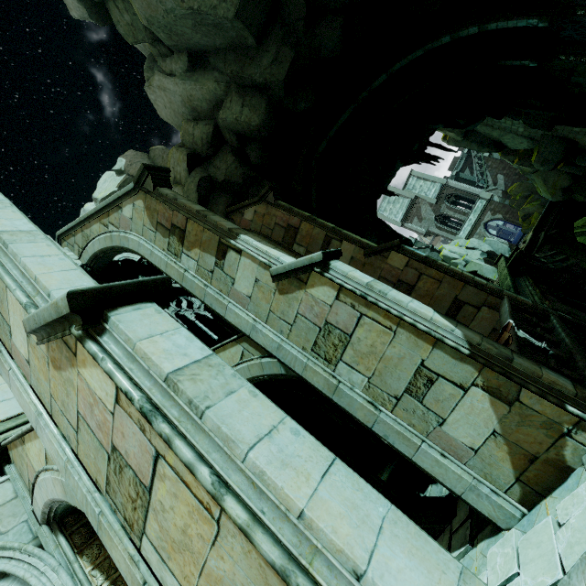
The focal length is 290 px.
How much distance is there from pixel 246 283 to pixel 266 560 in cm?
594

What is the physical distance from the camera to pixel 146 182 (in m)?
8.73

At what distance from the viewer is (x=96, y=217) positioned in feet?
35.0

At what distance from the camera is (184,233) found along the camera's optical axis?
26.7ft

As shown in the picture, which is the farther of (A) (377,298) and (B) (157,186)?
(B) (157,186)

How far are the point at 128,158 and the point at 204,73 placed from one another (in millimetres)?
9174

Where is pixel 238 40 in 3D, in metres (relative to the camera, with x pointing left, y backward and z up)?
(2.05, -11.05, 9.51)

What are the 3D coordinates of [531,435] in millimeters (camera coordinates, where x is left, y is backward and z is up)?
(-3641, -4473, -2173)

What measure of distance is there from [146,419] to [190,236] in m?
6.67

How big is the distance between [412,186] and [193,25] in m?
45.9

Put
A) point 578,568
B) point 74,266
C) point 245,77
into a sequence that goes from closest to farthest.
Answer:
point 578,568 → point 74,266 → point 245,77

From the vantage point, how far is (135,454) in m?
2.46

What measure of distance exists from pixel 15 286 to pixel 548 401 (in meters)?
7.11

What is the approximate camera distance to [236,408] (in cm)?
209

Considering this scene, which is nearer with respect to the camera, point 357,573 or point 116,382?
point 357,573

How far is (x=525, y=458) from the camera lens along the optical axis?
458 centimetres

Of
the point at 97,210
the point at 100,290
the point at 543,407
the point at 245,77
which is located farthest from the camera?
the point at 245,77

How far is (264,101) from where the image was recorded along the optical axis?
40.0ft

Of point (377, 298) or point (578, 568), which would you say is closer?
point (578, 568)

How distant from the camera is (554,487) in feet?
14.6

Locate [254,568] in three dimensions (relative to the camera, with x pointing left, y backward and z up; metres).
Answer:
(0.24, -1.80, -1.69)

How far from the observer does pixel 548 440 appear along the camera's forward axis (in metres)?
4.37

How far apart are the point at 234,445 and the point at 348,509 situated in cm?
77
